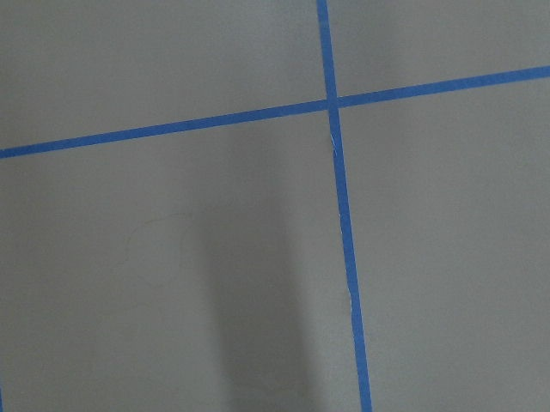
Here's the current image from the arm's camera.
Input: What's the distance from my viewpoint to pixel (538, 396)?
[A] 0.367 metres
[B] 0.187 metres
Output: [A]
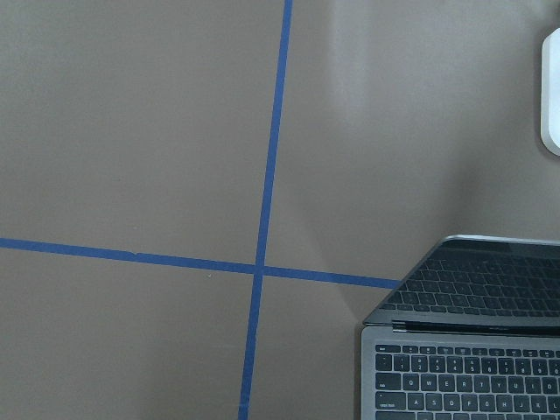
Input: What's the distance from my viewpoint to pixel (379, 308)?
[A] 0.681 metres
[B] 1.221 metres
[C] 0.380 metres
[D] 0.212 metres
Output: [C]
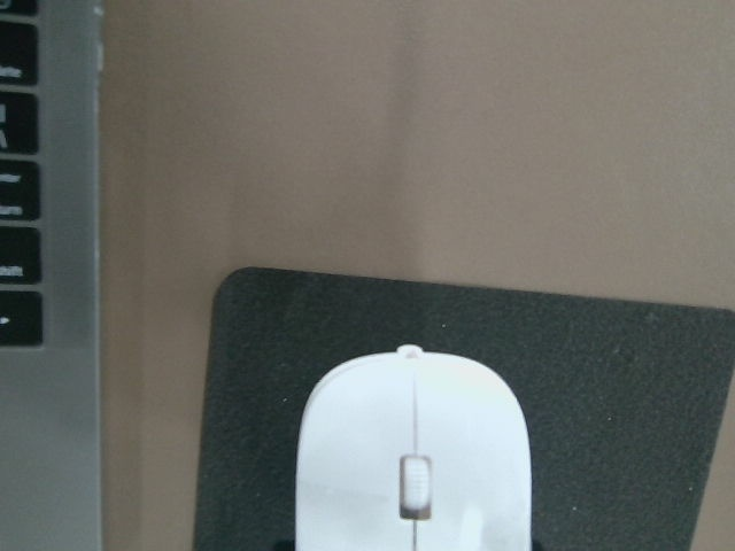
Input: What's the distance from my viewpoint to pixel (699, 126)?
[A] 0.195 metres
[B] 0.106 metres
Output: [A]
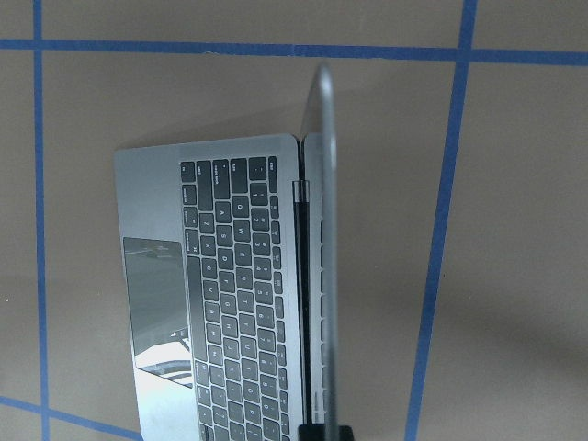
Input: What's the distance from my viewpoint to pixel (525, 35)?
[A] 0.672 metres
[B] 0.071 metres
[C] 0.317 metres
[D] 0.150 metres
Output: [C]
